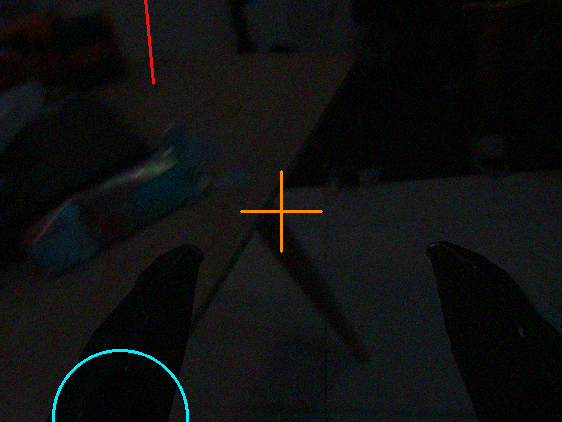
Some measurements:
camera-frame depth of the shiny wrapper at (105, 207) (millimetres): 308
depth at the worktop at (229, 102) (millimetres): 473
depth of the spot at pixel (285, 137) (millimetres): 391
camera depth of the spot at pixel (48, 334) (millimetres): 262
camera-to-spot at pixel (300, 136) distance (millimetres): 388
